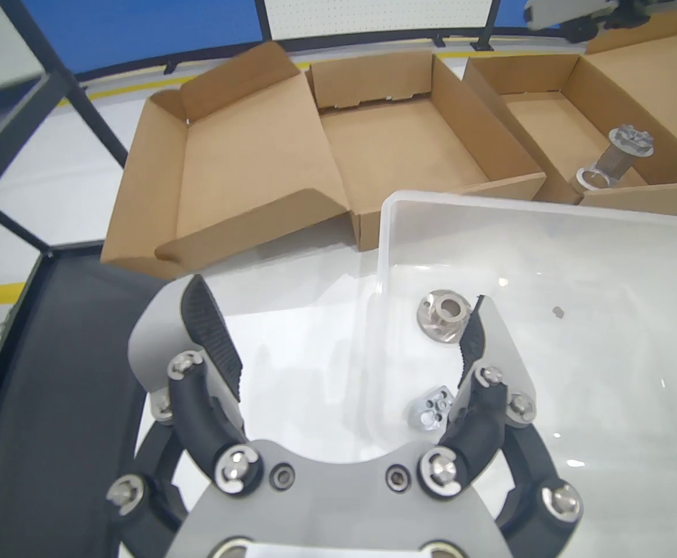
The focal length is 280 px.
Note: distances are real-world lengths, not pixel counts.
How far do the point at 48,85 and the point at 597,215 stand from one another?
60.6 centimetres

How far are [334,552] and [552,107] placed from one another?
65.0cm

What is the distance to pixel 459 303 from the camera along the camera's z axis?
27.7 centimetres

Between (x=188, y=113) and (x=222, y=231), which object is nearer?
(x=222, y=231)

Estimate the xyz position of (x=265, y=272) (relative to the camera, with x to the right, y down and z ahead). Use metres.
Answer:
(-0.083, -0.007, 0.311)

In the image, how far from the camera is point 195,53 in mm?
1205

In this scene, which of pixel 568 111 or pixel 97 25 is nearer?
pixel 568 111

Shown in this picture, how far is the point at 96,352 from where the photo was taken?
39.6cm

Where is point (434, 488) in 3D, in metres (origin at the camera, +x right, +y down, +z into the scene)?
(0.019, 0.042, 0.054)

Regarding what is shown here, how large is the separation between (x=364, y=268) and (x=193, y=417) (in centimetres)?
25.5

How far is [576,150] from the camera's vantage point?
41.2 cm

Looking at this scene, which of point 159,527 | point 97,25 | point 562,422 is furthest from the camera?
point 97,25

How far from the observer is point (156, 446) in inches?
2.97

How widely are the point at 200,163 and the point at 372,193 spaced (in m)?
0.237

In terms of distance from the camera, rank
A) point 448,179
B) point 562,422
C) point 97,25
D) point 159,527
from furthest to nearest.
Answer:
point 97,25
point 448,179
point 562,422
point 159,527

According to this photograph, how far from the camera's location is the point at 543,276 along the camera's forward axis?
309 millimetres

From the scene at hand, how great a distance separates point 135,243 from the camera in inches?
10.72

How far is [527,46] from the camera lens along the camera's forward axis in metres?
1.396

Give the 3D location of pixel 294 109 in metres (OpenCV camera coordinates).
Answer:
(-0.060, -0.231, 0.374)

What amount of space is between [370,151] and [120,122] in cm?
116.9

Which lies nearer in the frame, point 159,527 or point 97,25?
point 159,527

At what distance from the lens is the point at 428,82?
437 millimetres

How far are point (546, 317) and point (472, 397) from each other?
0.876ft
